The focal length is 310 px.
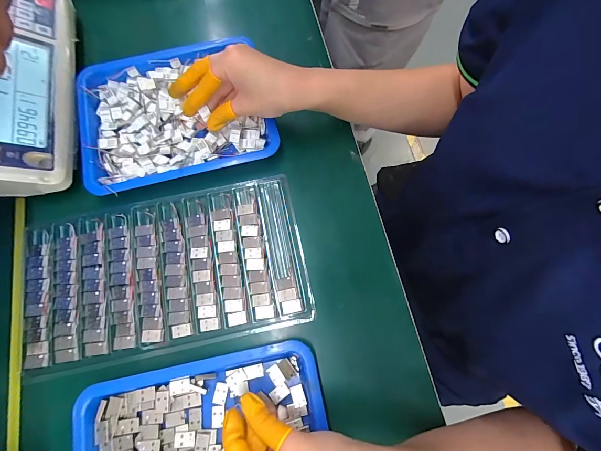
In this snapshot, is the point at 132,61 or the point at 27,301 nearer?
the point at 27,301

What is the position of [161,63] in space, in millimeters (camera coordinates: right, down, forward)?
(-172, -200, 381)

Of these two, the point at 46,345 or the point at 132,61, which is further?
the point at 132,61

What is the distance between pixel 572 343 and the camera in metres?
0.168

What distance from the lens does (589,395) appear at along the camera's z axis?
0.164 metres

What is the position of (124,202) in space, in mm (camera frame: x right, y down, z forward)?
(-199, -26, 349)

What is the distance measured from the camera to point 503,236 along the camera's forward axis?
0.199 metres

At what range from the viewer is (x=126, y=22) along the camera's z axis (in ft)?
1.571

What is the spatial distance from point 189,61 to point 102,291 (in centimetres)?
28.9

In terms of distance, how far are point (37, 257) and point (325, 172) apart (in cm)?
32.7

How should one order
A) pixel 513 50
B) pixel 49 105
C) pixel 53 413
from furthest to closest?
pixel 49 105 → pixel 53 413 → pixel 513 50

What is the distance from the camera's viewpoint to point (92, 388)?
0.278m

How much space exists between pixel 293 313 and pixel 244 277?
0.063 metres

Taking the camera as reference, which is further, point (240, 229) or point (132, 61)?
point (132, 61)

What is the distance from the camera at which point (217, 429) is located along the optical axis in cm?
28.8

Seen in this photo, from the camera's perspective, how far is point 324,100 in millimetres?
312

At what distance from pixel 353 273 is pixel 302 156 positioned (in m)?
0.151

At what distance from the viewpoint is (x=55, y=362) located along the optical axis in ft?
0.993

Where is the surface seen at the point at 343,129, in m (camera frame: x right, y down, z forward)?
(0.053, -0.118, 0.381)

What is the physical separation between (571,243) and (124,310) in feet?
1.189

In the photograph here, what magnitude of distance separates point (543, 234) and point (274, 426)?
0.219 metres

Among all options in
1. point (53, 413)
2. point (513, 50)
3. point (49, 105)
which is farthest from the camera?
point (49, 105)

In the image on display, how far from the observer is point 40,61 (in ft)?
1.173
